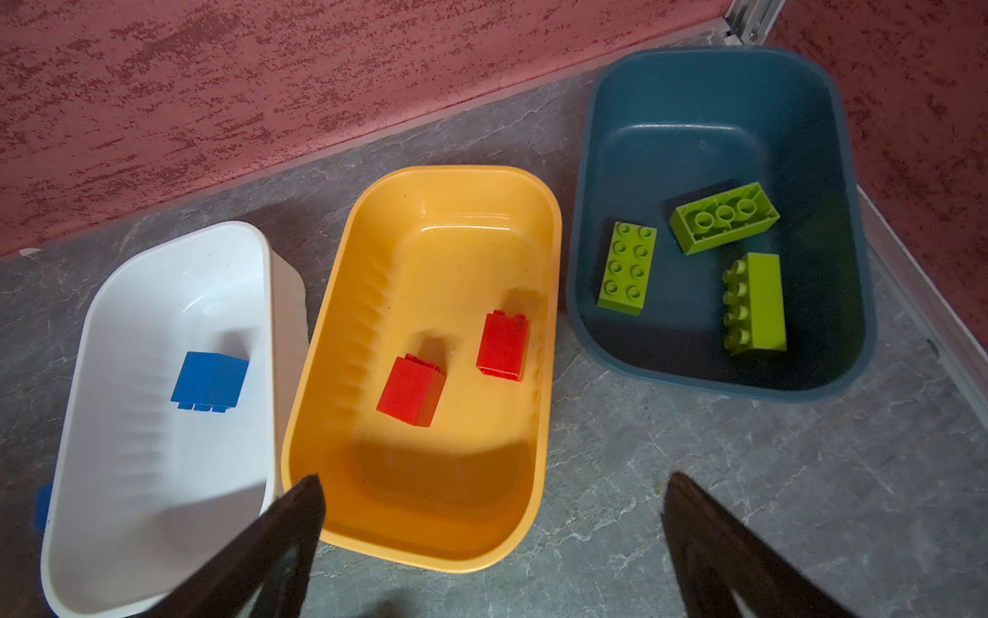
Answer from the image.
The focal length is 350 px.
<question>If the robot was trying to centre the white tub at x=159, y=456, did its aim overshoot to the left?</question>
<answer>No.</answer>
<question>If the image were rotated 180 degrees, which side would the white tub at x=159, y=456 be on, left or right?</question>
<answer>Right.</answer>
